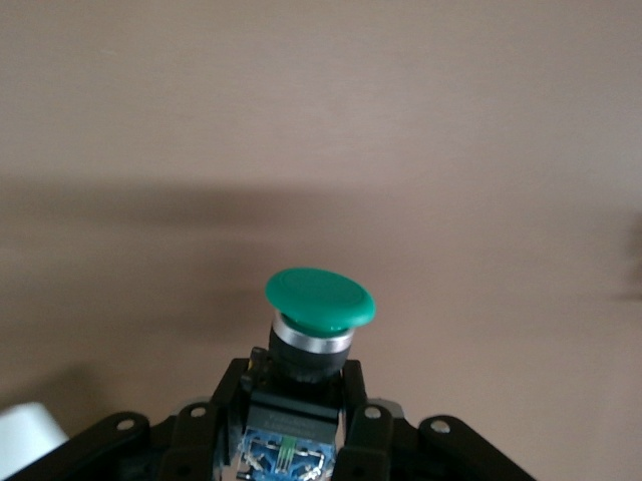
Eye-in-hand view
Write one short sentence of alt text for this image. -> A green mushroom-shaped push button sits between black gripper parts in front of a beige surface.
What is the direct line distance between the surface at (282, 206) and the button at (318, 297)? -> Straight line: 6.8 inches.
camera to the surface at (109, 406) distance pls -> 12.8 inches or so.
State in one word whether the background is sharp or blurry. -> Blurry
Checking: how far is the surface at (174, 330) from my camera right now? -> 12.4 inches from the camera.
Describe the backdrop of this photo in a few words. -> a plain beige surface with soft shadows
